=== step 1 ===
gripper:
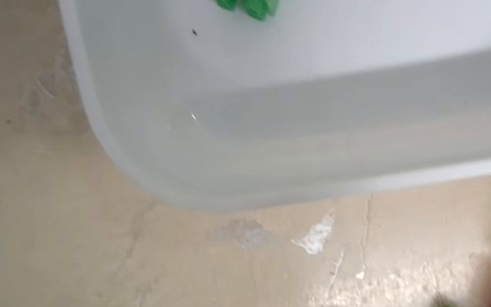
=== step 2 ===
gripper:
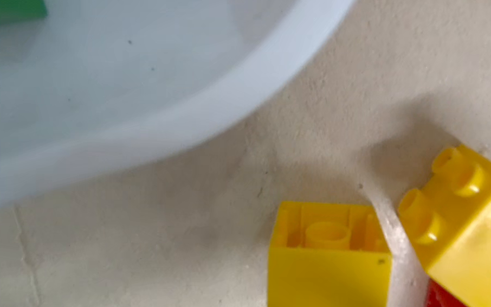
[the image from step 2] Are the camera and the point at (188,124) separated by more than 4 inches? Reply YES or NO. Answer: NO
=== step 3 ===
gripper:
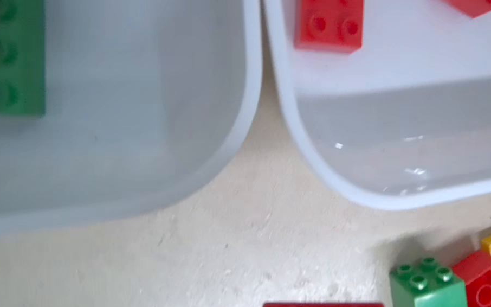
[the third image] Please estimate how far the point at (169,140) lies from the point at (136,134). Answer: Close to 0.6 inches.
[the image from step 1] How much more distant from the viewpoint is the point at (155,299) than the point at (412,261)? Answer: Around 1.3 inches, I think.
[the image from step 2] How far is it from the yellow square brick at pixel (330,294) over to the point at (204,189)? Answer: Just about 2.1 inches.
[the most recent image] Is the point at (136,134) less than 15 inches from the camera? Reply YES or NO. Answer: YES
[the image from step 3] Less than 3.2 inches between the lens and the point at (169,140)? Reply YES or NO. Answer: NO
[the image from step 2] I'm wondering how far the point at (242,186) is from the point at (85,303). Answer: Around 2.8 inches.
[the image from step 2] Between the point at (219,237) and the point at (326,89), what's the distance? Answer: Estimated: 2.4 inches.
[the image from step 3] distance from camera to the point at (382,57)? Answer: Somewhere near 7.6 inches.
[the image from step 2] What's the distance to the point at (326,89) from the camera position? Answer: I'd estimate 4.4 inches.
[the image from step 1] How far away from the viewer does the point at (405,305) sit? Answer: Somewhere near 8.0 inches.
